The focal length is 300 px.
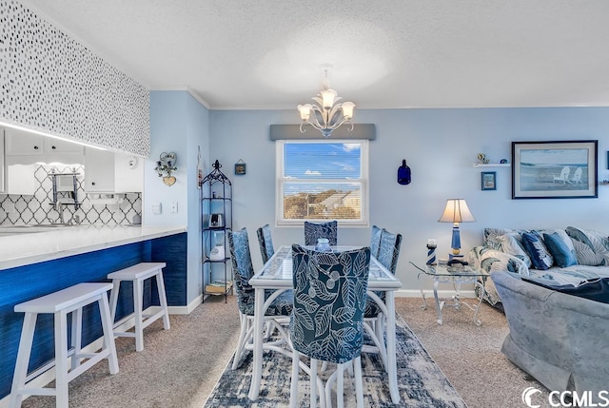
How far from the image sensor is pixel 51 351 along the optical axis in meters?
2.17

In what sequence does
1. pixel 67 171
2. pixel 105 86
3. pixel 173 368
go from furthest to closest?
1. pixel 67 171
2. pixel 105 86
3. pixel 173 368

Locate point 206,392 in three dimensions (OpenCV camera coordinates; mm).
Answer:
(-649, 1254, 2029)

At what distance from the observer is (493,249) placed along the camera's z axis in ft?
11.9

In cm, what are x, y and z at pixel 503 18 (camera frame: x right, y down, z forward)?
(139, -129, 212)

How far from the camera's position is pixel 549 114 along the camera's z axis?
13.2ft

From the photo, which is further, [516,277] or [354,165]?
[354,165]

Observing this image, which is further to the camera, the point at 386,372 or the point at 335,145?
the point at 335,145

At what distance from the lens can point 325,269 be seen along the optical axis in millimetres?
1565

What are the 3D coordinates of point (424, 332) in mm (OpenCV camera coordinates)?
(1170, 1248, 2963)

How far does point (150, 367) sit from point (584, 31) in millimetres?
4148

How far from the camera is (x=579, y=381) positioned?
1.77 metres

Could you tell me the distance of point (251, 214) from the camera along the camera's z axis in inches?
163

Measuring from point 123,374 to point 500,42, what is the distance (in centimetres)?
386

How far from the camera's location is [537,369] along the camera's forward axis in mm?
2047

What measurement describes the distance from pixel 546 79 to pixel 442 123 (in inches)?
44.8

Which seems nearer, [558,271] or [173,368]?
[173,368]

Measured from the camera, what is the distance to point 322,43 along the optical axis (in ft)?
7.93

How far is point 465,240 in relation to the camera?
4.04 metres

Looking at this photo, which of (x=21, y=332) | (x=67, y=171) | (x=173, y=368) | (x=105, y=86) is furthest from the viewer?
(x=67, y=171)

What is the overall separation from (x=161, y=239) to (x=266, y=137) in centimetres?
185

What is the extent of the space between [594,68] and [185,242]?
4497 millimetres

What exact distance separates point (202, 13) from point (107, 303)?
7.01 ft
